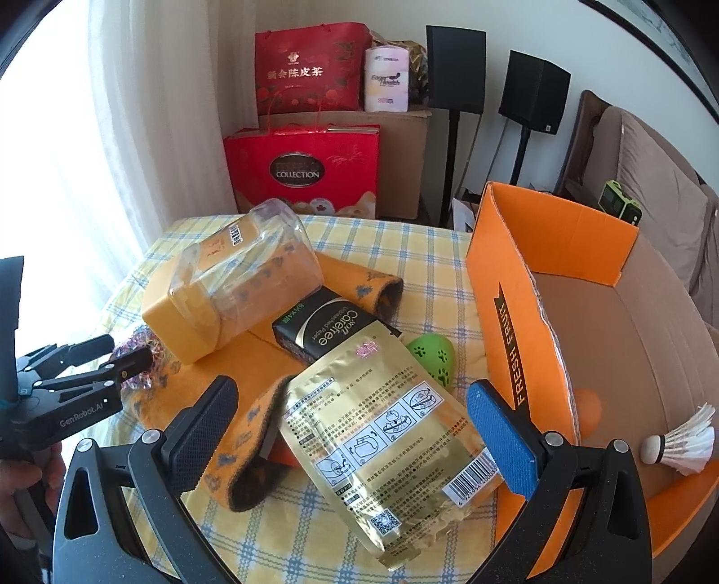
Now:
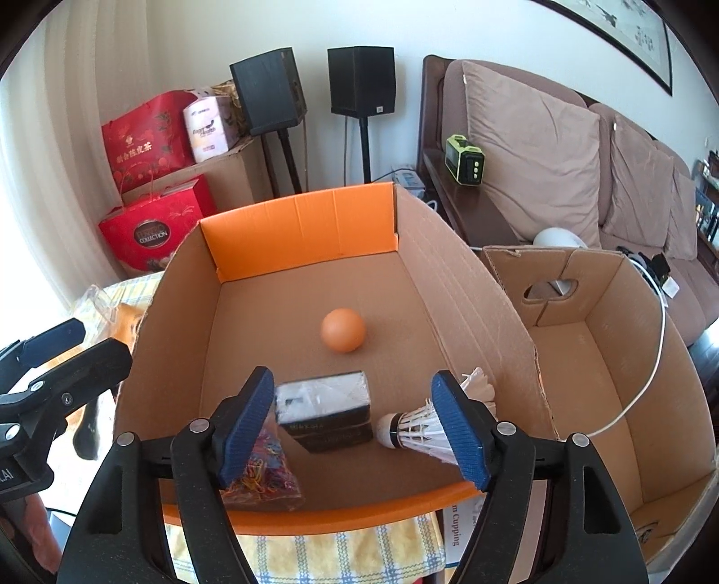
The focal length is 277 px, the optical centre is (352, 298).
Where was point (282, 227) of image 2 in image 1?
[560, 230]
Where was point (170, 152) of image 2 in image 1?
[344, 86]
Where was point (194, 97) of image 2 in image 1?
[376, 41]
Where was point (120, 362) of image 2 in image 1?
on the gripper
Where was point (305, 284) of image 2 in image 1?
[562, 295]
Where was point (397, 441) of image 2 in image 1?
[661, 457]
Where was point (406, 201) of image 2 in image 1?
[645, 250]
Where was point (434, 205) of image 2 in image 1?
hidden
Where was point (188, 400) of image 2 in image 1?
hidden
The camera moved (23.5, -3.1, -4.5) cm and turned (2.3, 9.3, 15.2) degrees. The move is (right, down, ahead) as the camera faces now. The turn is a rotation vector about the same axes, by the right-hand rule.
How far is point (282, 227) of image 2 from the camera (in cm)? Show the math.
Match in image 1: (560, 230)
Lens distortion: too large to triangulate
Depth ~ 30.3 cm
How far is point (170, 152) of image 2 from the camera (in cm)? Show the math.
Match in image 1: (344, 86)
Lens distortion: too large to triangulate
Depth ~ 47.7 cm
